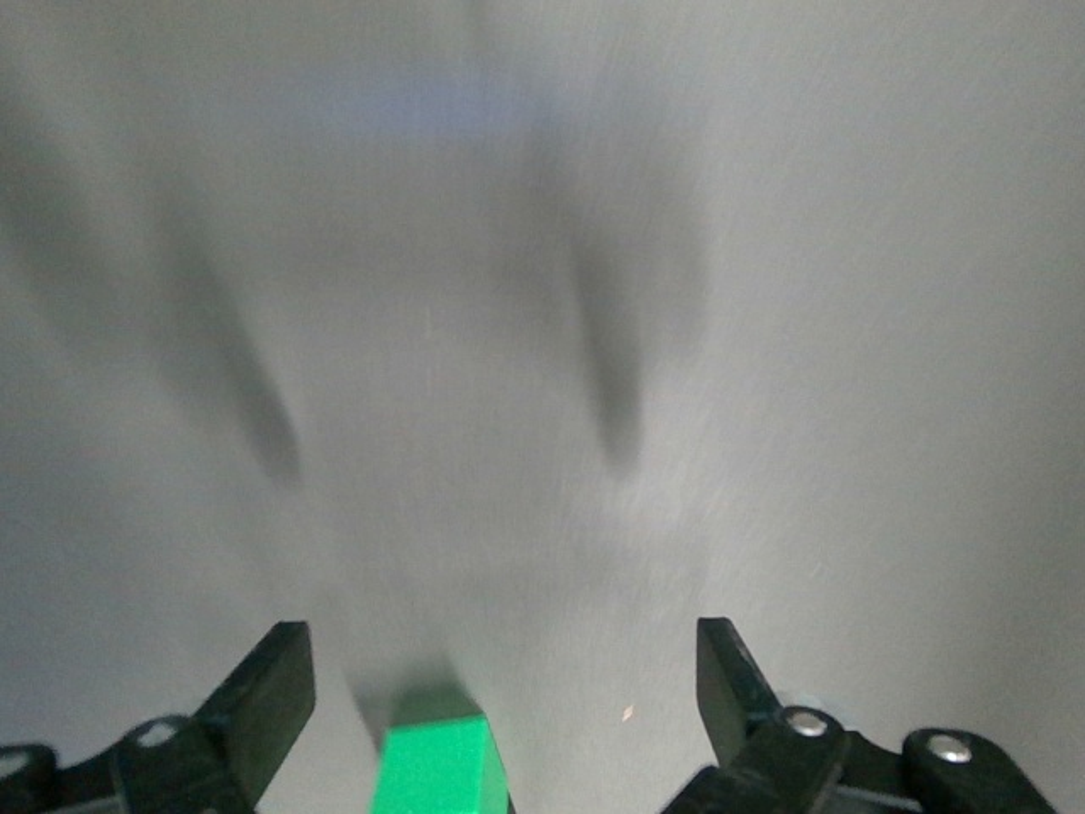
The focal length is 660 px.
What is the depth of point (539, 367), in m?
0.165
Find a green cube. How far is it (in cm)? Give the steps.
Position in the image: (439, 767)
Edge pixels: (380, 763), (500, 763)
Apparent size = 500 - 380 = 120 px
True size ≈ 3.9 cm
Distance = focal length × true size / apparent size = 660 × 3.9 / 120 = 21.4 cm
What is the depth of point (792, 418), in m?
0.174
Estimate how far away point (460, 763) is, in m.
0.198
